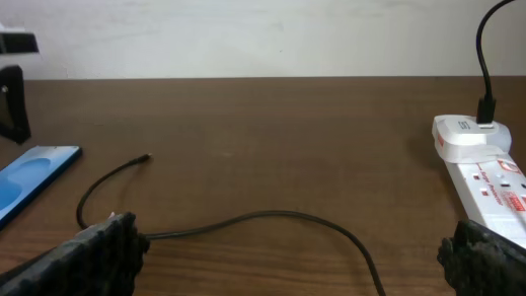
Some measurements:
How far is the phone laterally from where the fingertips are?
Answer:
32.7 cm to the left
Is the gripper more to the left than the white adapter is? True or false?
Answer:
true
Does the TCP fall short of the phone after 10 cm along its heading? True or false?
Answer:
true
Along the approach axis, how far is the white adapter ahead of the jaws?
Answer:
16.0 cm
